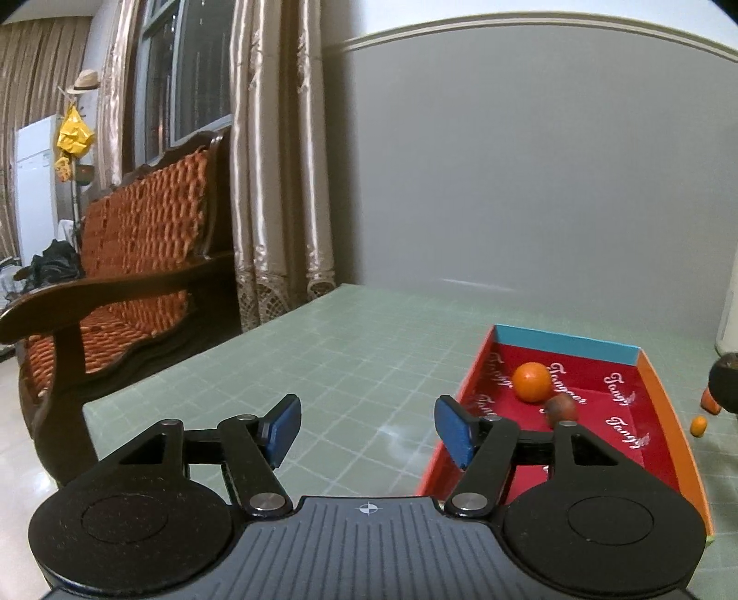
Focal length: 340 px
The spot at pixel (637, 152) — depth? I need it in millimetres.
=> 379 mm.
how much deeper in the frame is the spot at pixel (525, 270) than the spot at pixel (151, 402)
I need it in millimetres.
=> 257 mm.
How far away does the spot at pixel (139, 139) sit from the point where this was shot? I need it in millimetres.
=> 1385 mm.
Which is further into the scene, the spot at pixel (274, 335) or the spot at pixel (145, 344)?
=> The spot at pixel (145, 344).
Camera distance of the spot at pixel (454, 88)? I need it in millimetres.
=> 513 mm.
